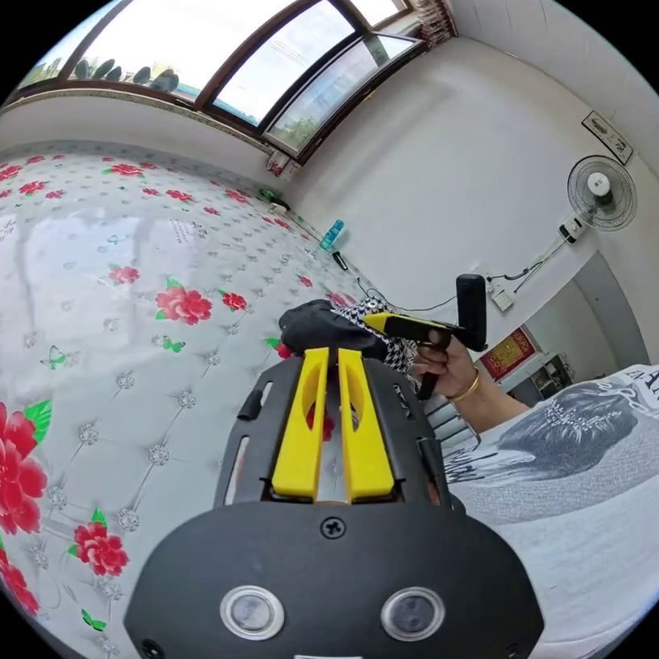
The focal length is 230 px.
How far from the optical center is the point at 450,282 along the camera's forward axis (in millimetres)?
1511

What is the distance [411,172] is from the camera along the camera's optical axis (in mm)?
1449

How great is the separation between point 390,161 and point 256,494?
2043mm

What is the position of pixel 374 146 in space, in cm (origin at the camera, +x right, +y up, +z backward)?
(33.8, 148.9, -150.2)

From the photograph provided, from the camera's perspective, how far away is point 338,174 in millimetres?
1710

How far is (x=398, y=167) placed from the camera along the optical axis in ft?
4.849

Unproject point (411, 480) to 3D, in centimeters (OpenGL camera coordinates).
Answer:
(2.5, -4.6, -5.7)

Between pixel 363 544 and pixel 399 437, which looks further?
pixel 399 437

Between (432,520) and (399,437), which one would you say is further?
(399,437)

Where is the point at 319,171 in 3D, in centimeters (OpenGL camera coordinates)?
(-10.3, 140.0, -177.1)

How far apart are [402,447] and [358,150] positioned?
2.148m

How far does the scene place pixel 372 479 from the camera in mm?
59

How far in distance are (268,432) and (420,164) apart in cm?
197.8

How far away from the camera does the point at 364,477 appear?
60mm

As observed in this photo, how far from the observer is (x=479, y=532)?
35 millimetres

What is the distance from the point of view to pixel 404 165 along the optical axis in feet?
4.770

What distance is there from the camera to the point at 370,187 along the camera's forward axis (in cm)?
162.5

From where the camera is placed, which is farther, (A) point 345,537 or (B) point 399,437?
(B) point 399,437

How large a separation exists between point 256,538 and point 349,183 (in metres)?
2.084

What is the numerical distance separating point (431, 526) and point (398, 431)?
3.6 cm

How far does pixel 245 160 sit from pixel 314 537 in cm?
214.4
